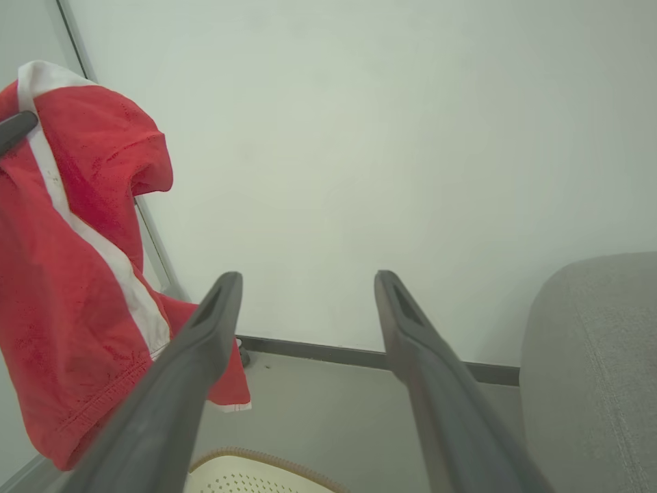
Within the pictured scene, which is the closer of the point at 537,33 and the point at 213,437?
the point at 537,33

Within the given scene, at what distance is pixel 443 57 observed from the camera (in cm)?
50.8

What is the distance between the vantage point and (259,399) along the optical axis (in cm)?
78.5

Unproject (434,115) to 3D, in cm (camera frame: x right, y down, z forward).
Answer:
(16.5, -20.5, 54.4)

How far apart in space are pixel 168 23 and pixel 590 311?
0.818 metres

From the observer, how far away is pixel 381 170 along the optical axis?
2.005ft

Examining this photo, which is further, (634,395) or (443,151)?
(443,151)

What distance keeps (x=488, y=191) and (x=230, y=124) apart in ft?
1.646

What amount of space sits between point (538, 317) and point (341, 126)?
43.9 cm

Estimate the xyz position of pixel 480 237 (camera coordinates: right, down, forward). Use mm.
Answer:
(264, -16, 590)

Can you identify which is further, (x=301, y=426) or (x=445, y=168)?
(x=301, y=426)

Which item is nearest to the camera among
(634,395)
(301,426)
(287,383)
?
(634,395)

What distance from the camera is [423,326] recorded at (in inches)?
3.45

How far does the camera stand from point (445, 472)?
0.058 meters

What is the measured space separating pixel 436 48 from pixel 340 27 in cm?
15.2

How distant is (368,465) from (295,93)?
686mm

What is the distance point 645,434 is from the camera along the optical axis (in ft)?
0.768

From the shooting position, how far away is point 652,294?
0.351 meters

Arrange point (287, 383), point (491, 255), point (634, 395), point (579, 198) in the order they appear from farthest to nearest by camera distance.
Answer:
point (287, 383), point (491, 255), point (579, 198), point (634, 395)

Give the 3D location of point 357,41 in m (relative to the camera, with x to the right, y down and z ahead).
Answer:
(0.045, -0.317, 0.542)

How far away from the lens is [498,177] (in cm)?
54.3

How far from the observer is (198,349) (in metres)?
0.080

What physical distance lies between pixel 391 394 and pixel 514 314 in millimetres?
309
